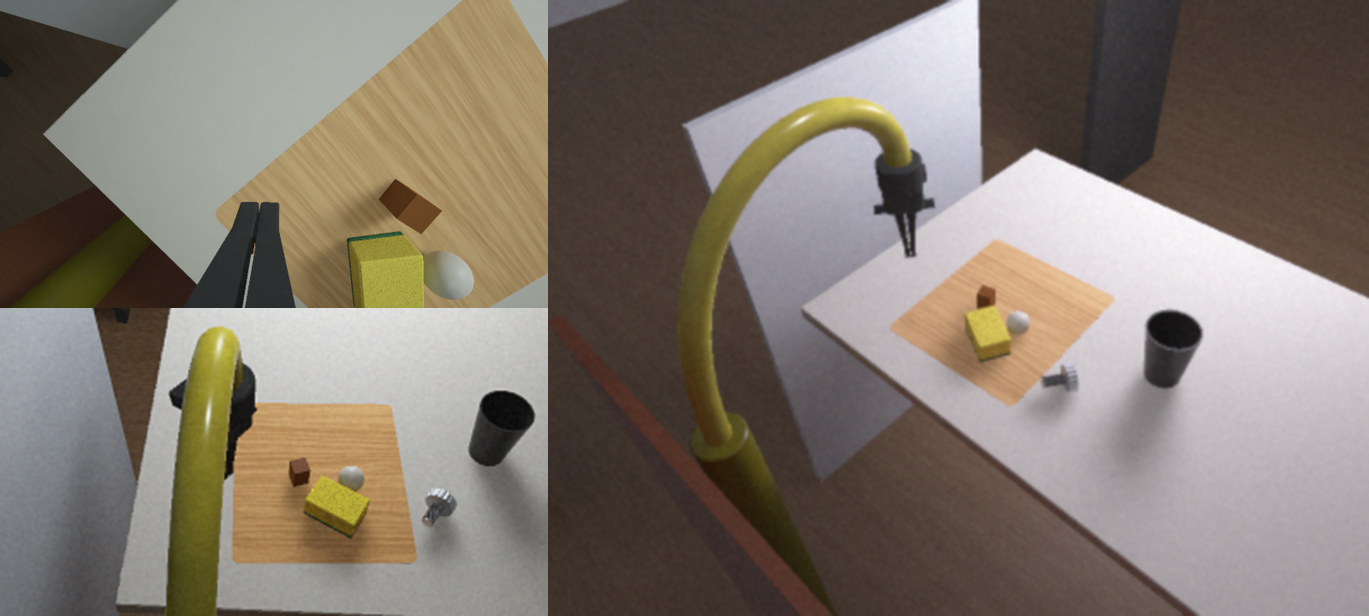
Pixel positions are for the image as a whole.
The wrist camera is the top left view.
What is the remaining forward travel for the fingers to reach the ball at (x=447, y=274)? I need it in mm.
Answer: 74 millimetres.
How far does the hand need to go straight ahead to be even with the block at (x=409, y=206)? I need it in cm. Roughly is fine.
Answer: 7 centimetres.
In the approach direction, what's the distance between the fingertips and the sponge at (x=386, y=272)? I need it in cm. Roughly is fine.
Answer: 7 centimetres.
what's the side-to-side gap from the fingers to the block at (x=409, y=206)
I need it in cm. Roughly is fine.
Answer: Right by 12 centimetres.
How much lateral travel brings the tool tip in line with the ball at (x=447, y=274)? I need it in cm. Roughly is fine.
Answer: Right by 16 centimetres.
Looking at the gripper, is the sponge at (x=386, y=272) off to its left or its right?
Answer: Right.
